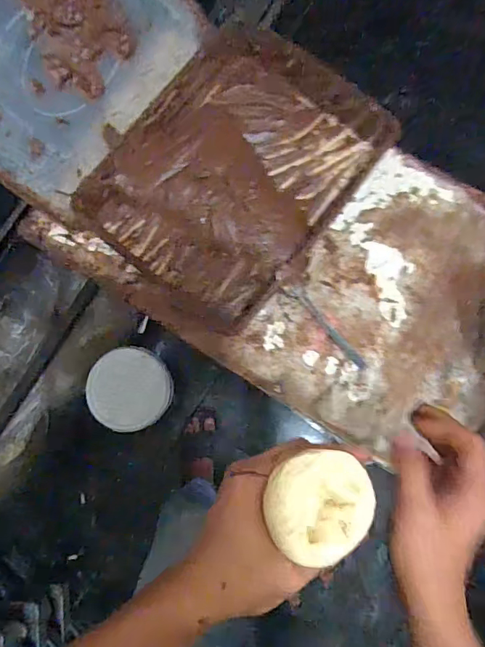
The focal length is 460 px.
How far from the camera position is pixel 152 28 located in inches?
24.95

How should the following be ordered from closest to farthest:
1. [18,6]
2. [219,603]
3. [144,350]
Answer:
[219,603] → [18,6] → [144,350]

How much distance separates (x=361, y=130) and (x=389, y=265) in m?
0.20

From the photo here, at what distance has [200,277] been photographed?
0.65 m

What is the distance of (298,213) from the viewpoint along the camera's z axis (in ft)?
2.15

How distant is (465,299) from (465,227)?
0.326 ft

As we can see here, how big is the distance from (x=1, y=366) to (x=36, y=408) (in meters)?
0.19

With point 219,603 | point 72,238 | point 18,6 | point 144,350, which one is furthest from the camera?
point 144,350

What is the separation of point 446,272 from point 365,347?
152 millimetres

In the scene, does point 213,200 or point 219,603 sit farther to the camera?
point 213,200

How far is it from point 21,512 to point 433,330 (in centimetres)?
131.3

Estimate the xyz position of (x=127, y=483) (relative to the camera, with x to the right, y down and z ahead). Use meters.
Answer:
(-0.350, 0.487, 1.410)

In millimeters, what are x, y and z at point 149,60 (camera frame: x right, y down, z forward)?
(-131, -368, 649)

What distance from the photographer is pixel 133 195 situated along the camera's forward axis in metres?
0.65

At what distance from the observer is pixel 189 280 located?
64.9 centimetres

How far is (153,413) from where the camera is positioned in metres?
1.33

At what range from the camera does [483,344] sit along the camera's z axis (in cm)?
62.0

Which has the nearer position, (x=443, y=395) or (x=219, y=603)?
(x=219, y=603)

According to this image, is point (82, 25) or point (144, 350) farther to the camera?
point (144, 350)

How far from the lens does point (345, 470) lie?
30.6cm

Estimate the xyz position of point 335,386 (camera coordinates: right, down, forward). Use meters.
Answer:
(0.125, 0.084, 0.621)

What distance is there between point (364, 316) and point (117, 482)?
1075 mm

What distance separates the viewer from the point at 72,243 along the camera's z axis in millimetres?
669
